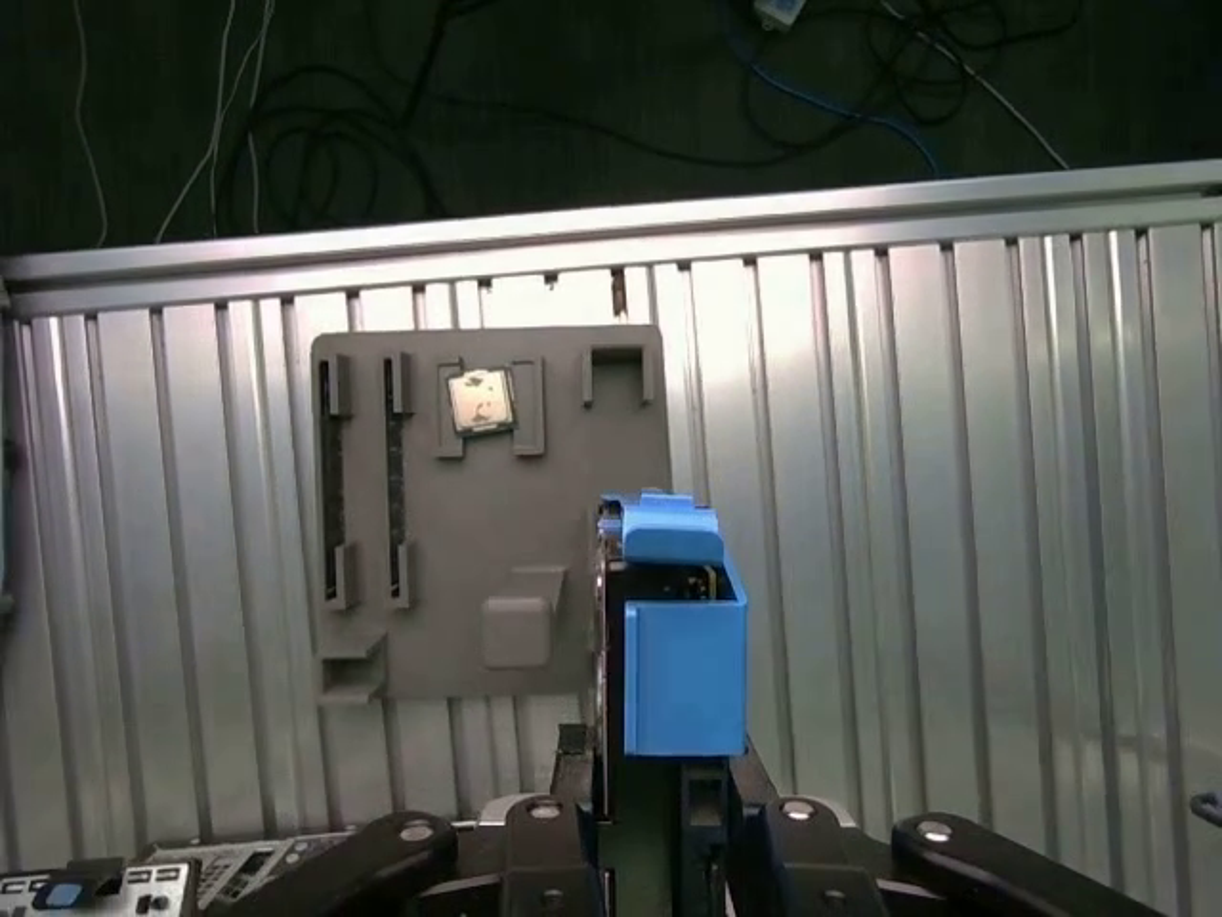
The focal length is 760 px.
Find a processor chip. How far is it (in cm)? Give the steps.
Pixel: (482, 392)
Endpoints: (478, 369), (485, 432)
Size in pixels = √((485 − 478)² + (432 − 369)²) = 63 px
Actual size ≈ 3.6 cm
Distance = focal length × actual size / size in pixels = 760 × 3.6 / 63 = 43.4 cm
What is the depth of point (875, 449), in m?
0.455
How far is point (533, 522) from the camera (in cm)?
44.7
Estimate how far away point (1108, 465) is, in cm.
45.5
